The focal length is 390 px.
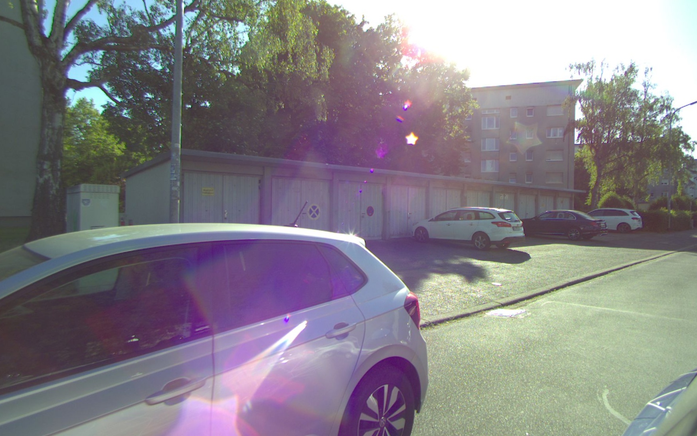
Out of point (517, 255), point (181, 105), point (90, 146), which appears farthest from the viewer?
point (90, 146)

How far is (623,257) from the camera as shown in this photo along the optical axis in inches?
496

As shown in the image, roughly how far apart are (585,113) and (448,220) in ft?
81.6

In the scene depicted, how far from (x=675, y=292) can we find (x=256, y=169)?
10.8 m

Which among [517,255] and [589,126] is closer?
[517,255]

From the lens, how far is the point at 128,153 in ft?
176

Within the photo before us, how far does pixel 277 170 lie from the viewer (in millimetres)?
12956

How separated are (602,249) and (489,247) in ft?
15.2

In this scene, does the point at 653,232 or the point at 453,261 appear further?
the point at 653,232

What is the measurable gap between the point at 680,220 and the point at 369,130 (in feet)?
78.4

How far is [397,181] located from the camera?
54.8 ft

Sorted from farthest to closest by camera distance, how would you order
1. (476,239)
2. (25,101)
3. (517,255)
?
(25,101) → (476,239) → (517,255)

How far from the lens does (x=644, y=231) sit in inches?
944

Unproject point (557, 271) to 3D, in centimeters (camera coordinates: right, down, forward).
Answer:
(516, 126, 976)

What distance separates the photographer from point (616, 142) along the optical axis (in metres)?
29.4

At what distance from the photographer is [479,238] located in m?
14.1

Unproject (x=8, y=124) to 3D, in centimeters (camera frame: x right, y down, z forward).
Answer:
(-1517, -403, 1727)

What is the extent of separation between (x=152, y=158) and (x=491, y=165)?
167ft

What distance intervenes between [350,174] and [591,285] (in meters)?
8.92

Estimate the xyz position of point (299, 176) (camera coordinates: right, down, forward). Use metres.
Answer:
(-1.70, -1.41, 13.62)

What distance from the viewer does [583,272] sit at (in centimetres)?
963

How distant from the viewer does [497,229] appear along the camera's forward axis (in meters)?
13.6

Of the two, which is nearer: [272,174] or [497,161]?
[272,174]
